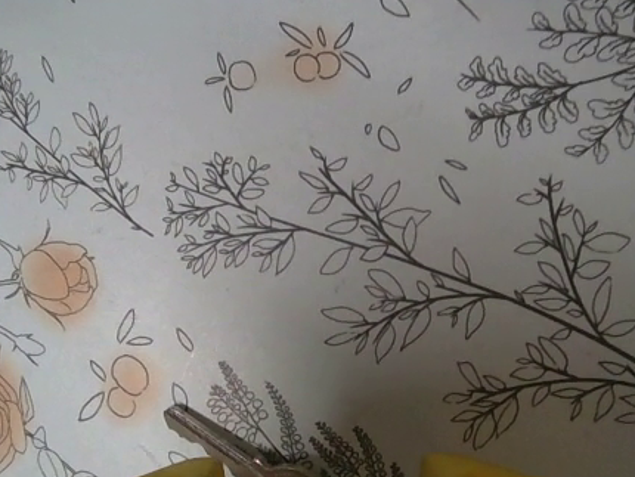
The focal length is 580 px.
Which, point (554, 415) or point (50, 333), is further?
point (50, 333)

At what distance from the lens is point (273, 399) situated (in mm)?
110

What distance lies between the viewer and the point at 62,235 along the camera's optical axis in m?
0.121

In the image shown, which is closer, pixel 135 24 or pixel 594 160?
pixel 594 160

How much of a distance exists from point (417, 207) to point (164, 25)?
61 mm

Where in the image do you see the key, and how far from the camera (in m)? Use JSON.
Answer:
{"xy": [238, 448], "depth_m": 0.112}

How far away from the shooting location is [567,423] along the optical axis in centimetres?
9.7

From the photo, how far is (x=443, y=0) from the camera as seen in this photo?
0.101 m

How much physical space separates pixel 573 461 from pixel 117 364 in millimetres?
89

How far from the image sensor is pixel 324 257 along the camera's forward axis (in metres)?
0.107

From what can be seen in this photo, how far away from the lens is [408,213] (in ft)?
0.339

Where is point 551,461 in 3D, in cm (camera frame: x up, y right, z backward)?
(-3.9, 4.0, -9.8)

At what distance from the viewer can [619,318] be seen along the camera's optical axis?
0.095m

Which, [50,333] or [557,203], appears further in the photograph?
[50,333]

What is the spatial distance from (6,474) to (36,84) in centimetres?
8.6

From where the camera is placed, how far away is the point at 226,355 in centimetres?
11.2

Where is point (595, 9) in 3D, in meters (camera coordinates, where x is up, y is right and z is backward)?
(0.037, 0.046, -0.095)

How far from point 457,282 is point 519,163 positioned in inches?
0.90
